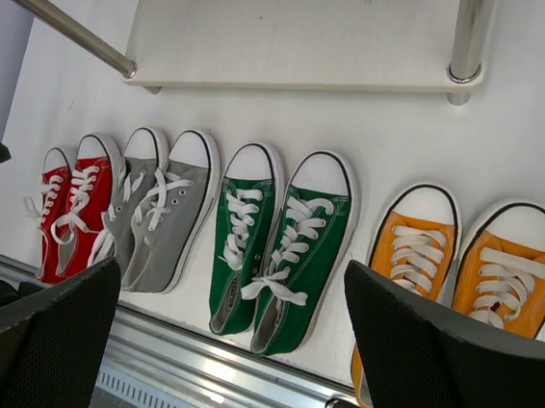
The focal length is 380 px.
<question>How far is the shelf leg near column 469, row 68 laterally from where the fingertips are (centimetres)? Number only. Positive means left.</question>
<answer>-22.4</answer>
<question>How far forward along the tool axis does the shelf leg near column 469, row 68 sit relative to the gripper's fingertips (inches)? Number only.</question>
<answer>10.1</answer>
